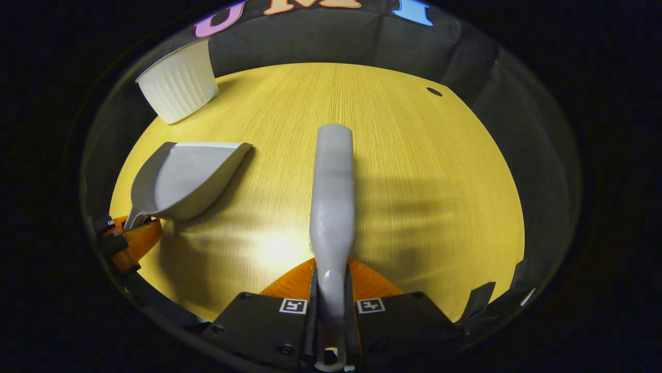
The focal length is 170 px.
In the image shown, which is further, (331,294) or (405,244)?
(405,244)

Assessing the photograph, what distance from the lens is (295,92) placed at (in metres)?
0.31

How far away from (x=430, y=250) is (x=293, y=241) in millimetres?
174

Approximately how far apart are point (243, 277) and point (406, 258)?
20.0cm

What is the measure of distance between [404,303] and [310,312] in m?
0.05

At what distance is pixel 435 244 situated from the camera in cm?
17.9

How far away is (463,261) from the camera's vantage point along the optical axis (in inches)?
6.52

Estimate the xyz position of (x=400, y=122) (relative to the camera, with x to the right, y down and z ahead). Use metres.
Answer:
(0.134, -0.152, 0.280)

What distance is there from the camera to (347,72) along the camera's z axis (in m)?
0.38

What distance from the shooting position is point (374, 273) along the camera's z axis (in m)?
0.11

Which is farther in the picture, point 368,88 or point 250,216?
point 368,88

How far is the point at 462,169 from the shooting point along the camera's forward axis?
0.24 m

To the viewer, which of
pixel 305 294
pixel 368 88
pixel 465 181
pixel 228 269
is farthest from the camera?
pixel 368 88

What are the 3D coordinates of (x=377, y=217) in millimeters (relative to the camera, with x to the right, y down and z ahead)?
(56, 37, 195)

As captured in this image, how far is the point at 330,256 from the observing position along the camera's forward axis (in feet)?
0.34

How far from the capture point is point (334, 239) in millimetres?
109

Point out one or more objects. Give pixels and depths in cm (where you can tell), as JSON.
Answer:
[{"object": "bin", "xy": [178, 88]}, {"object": "dustpan", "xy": [181, 178]}, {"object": "small grey broom", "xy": [332, 191], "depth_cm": 12.1}]

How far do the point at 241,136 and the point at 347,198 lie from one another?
24.3 centimetres
